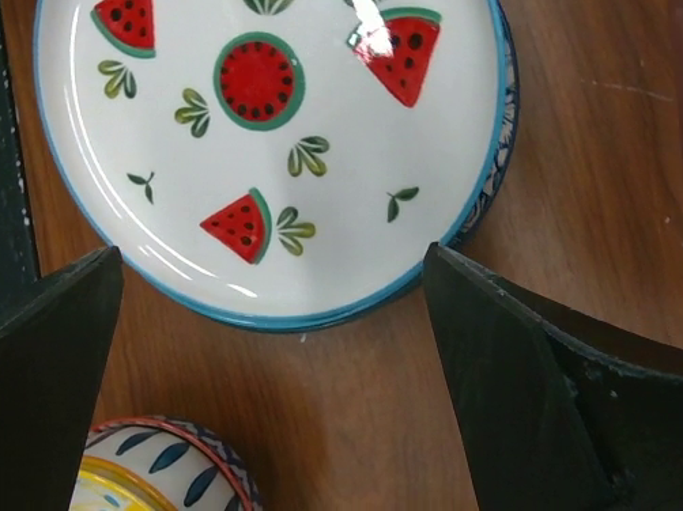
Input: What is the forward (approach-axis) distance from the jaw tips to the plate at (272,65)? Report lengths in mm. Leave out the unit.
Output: 103
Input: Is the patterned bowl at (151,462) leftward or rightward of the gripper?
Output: left
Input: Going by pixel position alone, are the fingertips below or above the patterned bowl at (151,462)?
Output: above
